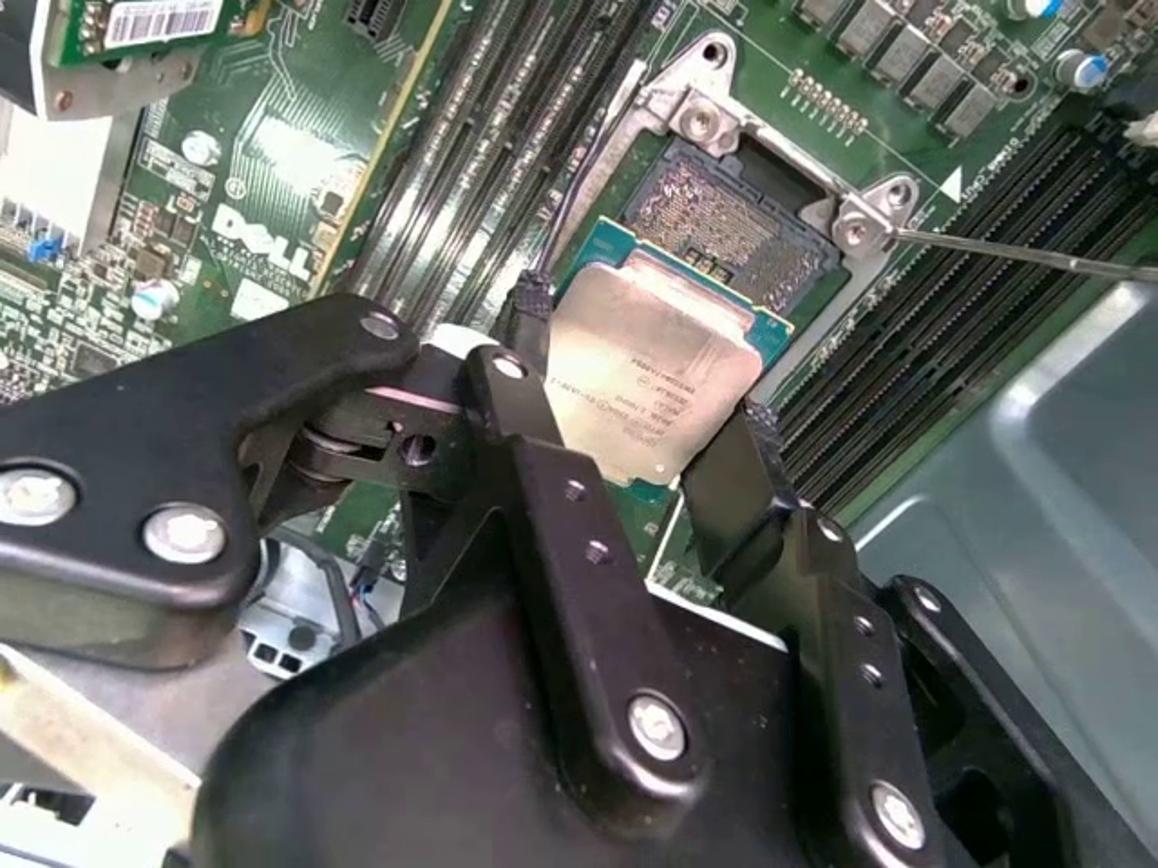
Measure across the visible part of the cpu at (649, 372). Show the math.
Real span ≈ 4.2 cm
Edges: (550, 315), (724, 415)
Span in pixels = sqrt((724 - 550)^2 + (415 - 315)^2) = 201 px
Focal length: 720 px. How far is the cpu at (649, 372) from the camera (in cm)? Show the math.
Distance = focal length * real span / span in pixels = 720 * 4.2 / 201 = 15.0 cm
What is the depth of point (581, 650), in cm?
6.4
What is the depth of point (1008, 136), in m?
0.165
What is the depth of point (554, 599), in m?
0.069
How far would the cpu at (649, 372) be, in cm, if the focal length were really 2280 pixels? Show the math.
Distance = focal length * real span / span in pixels = 2280 * 4.2 / 201 = 47.6 cm
